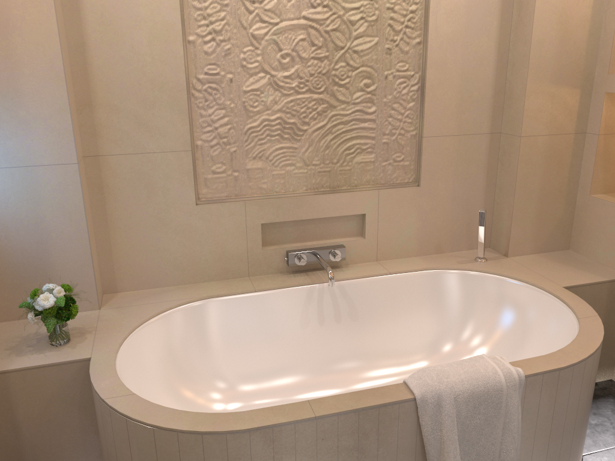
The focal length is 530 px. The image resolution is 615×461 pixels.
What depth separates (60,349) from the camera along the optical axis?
1.87 meters

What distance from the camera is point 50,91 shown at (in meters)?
1.88

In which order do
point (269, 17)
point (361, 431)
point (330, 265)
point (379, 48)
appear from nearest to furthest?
point (361, 431)
point (269, 17)
point (379, 48)
point (330, 265)

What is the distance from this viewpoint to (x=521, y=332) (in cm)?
237

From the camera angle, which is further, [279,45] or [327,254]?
[327,254]

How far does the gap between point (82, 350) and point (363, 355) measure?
1.19 metres

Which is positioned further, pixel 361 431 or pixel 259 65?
pixel 259 65

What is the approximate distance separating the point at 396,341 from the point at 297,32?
56.8 inches

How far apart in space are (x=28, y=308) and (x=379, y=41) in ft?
5.76

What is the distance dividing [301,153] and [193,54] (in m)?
0.62

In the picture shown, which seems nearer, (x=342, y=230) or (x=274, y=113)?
(x=274, y=113)

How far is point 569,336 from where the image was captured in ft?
6.77

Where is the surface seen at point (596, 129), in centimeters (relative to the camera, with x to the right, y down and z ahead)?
(136, -47, 251)

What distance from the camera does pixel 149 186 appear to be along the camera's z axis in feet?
7.29

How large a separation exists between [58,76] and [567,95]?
2.18 meters

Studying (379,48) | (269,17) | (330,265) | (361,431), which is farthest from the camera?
(330,265)

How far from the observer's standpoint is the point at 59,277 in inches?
82.0

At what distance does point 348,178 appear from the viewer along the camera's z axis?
249cm

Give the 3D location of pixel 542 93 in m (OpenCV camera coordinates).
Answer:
(1.08, -0.63, 2.44)

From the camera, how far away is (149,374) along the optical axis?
203cm

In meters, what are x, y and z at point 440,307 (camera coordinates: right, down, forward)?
(0.63, 0.37, 2.54)

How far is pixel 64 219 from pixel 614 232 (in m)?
2.39

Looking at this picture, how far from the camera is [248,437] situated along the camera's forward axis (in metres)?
1.46
